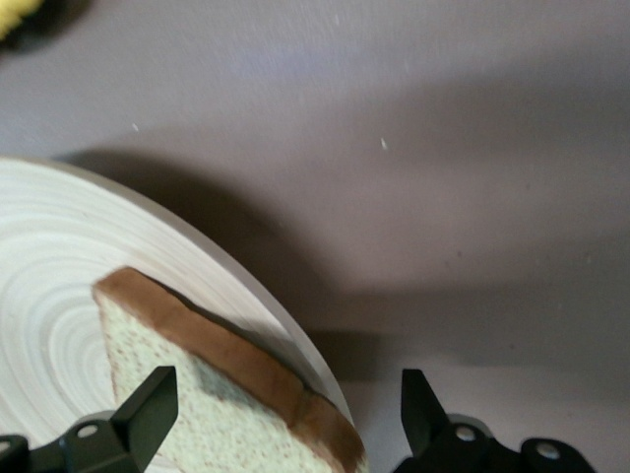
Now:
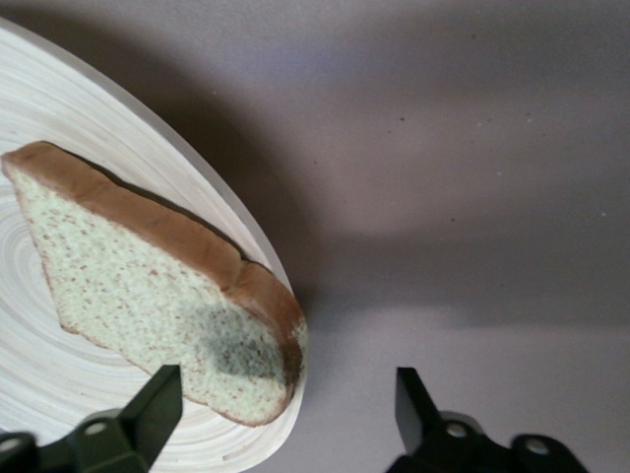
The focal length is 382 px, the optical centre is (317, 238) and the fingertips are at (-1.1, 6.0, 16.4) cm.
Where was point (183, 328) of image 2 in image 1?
[243, 452]
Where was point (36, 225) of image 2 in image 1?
[113, 340]
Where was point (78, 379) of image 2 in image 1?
out of view
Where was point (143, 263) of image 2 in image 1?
[211, 390]
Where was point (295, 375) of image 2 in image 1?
out of view
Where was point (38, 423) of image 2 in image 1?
out of view
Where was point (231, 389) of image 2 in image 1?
out of view
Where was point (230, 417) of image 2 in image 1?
out of view
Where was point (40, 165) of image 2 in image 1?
[125, 292]
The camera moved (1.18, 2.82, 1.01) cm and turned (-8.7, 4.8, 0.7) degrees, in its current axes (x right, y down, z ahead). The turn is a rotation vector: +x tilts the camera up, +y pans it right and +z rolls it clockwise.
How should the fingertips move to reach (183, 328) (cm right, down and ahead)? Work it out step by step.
Same point in image 1: (243, 452)
Lens distortion: small
Corrected for the turn = (243, 452) rotated by (8.7, -4.8, -0.7) degrees = (218, 385)
Parallax in y = 385 - 328 = 57 px
Pixels from centre = 385 - 238 = 147 px
Depth = (focal length × move down - pixels from centre × move ahead) / parallax = (382 × 2.82 - 147 × 1.01) / 57 = (1077.24 - 148.47) / 57 = 928.77 / 57 = 16.3 cm
Right of the camera = (x - centre x) × depth / focal length = (183 - 317) × 16.3 / 382 = -5.7 cm
Down from the camera = (y - centre y) × depth / focal length = (328 - 238) × 16.3 / 382 = 3.8 cm
Offset = (right, down, depth) - fingertips = (-5.7, 3.8, 16.3) - (-1.1, 6.0, 16.4) = (-4.6, -2.2, -0.1) cm
Is that point where the fingertips would close? no
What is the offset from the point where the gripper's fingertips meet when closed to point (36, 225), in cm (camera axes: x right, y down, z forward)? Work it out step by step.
Same point in image 1: (113, 340)
Lens distortion: small
Corrected for the turn = (113, 340) rotated by (8.7, -4.8, -0.7) degrees = (78, 286)
Parallax in y = 286 - 225 = 61 px
Pixels from centre = 286 - 238 = 48 px
Depth = (focal length × move down - pixels from centre × move ahead) / parallax = (382 × 2.82 - 48 × 1.01) / 61 = (1077.24 - 48.48) / 61 = 1028.76 / 61 = 16.9 cm
Right of the camera ≈ -12.6 cm
Down from the camera ≈ -0.6 cm
Offset = (right, down, depth) - fingertips = (-12.6, -0.6, 16.9) - (-1.1, 6.0, 16.4) = (-11.5, -6.6, 0.5) cm
Is that point where the fingertips would close? no
